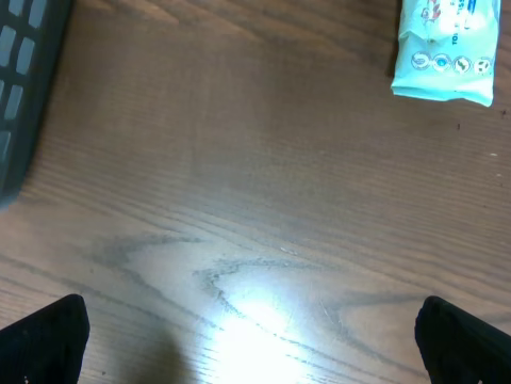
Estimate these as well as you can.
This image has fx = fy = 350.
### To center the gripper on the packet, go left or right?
right

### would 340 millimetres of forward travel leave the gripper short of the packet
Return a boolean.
False

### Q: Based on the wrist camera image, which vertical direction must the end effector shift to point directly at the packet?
up

